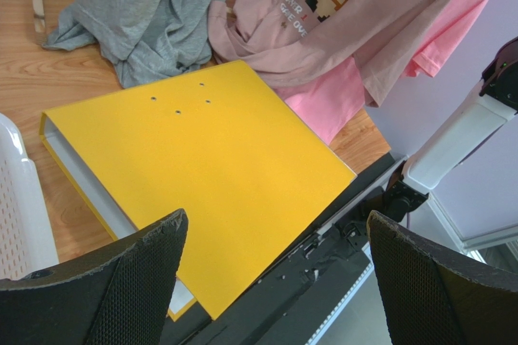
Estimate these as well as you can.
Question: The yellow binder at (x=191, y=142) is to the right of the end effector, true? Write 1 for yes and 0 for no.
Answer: 0

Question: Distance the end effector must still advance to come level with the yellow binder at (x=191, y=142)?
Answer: 8.0 in

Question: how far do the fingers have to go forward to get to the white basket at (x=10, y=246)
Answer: 1.8 in

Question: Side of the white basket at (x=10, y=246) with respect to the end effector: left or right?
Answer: left

